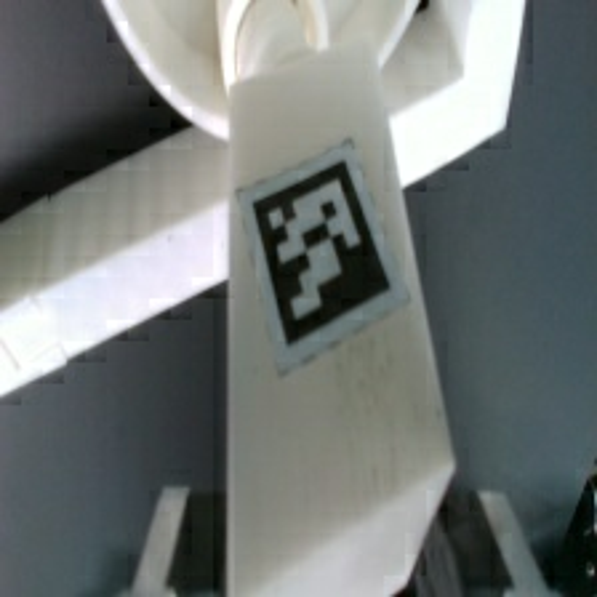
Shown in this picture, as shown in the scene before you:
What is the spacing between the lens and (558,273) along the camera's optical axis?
0.263 metres

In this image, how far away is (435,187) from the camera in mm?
208

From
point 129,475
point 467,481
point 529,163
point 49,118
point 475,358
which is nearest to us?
point 49,118

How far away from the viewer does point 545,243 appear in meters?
0.247

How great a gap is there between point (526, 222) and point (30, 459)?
0.275 meters

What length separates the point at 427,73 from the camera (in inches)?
5.88

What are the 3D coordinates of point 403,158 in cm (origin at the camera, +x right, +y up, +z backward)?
(3.7, 2.8, -15.4)

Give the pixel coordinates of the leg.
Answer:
(321,321)

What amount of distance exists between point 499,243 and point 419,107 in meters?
0.117

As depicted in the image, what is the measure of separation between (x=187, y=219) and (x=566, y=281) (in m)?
0.241

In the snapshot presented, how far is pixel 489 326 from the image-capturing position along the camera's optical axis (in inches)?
10.58

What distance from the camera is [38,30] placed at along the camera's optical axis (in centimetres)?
13.6

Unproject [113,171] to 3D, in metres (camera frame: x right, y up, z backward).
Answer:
(-0.072, 0.026, -0.160)

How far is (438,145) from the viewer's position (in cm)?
15.5

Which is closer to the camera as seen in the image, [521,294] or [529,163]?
[529,163]

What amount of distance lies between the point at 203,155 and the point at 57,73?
5.0 centimetres

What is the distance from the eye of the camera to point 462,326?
10.31 inches

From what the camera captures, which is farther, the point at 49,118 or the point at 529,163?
the point at 529,163

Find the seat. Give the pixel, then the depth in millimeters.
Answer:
[166,59], 124 millimeters
